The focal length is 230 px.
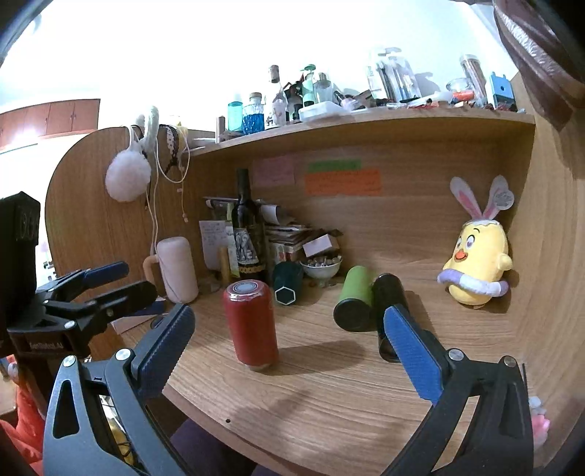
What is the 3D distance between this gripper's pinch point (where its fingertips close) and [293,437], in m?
0.18

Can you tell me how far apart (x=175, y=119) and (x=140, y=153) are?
0.15 metres

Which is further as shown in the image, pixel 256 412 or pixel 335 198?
pixel 335 198

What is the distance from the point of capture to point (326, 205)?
611mm

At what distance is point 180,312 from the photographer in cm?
9.6

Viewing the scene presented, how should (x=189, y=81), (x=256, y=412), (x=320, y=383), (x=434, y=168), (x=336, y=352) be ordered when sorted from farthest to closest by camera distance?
1. (x=189, y=81)
2. (x=434, y=168)
3. (x=336, y=352)
4. (x=320, y=383)
5. (x=256, y=412)

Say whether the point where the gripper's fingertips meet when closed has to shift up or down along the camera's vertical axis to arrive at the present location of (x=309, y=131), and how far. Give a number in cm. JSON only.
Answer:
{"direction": "up", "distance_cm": 23.8}

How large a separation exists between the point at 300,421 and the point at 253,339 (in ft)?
0.40

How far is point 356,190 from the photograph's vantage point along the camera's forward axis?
557 millimetres

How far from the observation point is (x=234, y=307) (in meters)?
0.26

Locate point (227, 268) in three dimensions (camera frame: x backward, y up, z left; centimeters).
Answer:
(-61.1, -6.8, 16.6)

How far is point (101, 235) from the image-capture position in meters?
0.38

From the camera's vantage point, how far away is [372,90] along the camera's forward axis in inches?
16.59

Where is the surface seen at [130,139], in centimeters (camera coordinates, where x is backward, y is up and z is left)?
(-37.8, 23.4, 35.1)

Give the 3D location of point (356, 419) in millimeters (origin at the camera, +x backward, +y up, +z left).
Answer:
(-192, -202, -80)

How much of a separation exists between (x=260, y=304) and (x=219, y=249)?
0.38m

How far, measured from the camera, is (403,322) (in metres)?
0.09

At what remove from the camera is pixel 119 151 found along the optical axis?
0.39 meters

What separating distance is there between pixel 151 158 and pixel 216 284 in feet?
1.27

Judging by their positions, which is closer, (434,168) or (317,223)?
(434,168)

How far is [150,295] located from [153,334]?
0.07 metres

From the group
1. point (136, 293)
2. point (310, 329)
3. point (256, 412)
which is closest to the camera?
point (136, 293)

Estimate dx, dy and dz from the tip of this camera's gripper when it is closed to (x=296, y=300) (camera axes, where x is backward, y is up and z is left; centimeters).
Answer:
(-37.6, -9.2, -2.0)

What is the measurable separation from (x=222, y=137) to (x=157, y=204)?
23.4cm

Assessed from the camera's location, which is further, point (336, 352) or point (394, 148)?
point (394, 148)

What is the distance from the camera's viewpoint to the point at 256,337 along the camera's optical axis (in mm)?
269

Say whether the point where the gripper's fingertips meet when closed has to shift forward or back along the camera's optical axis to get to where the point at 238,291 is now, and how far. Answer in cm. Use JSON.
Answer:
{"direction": "forward", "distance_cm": 14.2}
